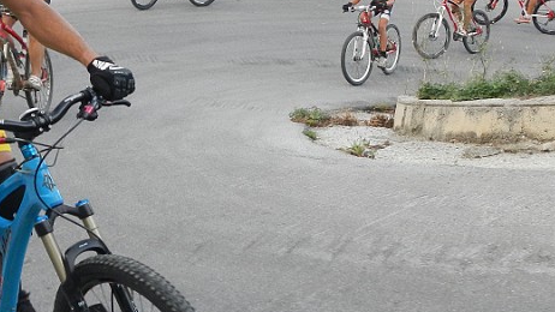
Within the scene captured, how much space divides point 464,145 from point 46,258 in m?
4.34

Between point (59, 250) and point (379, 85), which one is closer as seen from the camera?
point (59, 250)

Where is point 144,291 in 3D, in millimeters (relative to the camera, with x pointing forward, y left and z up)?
(3112, 450, -458)

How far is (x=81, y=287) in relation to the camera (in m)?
3.33

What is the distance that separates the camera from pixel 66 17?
16.0 metres

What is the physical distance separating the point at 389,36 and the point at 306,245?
840cm

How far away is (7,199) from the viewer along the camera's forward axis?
3594 mm

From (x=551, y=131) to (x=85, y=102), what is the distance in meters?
5.69

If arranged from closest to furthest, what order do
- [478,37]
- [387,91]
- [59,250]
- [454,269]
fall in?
[59,250]
[454,269]
[387,91]
[478,37]

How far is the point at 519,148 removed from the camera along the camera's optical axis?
26.8 feet

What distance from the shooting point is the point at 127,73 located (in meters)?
3.39

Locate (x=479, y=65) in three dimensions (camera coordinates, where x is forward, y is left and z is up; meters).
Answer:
(14.68, -3.21, 1.43)

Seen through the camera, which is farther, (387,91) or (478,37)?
(478,37)

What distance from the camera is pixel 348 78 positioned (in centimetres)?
1309

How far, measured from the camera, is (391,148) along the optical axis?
8.87 metres

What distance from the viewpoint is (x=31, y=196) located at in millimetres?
3416

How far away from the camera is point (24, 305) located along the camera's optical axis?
3755mm

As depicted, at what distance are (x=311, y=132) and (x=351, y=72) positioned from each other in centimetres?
359

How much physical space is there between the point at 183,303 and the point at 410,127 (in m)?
6.49

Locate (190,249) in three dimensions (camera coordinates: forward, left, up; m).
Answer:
(6.14, 0.58, -0.62)

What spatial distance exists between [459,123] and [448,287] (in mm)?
3663

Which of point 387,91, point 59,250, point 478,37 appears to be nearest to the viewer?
point 59,250
